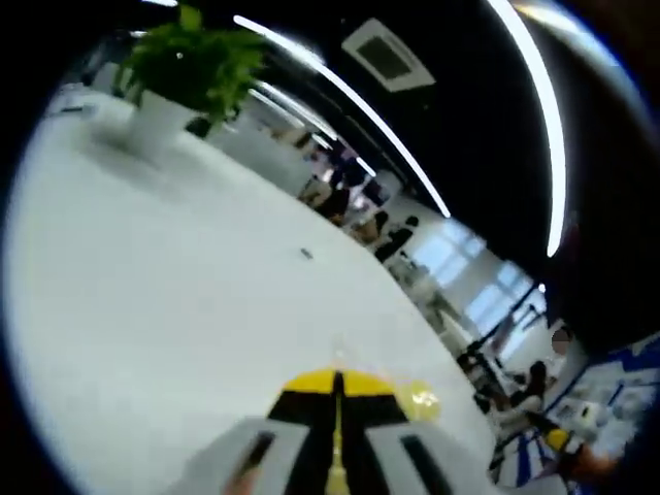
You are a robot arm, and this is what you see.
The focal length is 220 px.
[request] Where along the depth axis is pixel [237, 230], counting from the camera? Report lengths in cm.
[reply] Pixel [237, 230] sits about 33.7 centimetres away.
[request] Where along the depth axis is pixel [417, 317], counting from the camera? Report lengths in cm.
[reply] Pixel [417, 317] sits about 82.1 centimetres away.
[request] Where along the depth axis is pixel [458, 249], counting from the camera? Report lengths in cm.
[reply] Pixel [458, 249] sits about 450.5 centimetres away.
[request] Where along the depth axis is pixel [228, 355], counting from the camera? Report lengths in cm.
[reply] Pixel [228, 355] sits about 15.6 centimetres away.
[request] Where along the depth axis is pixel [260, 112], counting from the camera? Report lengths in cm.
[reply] Pixel [260, 112] sits about 378.2 centimetres away.
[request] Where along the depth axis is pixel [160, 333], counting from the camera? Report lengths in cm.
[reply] Pixel [160, 333] sits about 11.7 centimetres away.
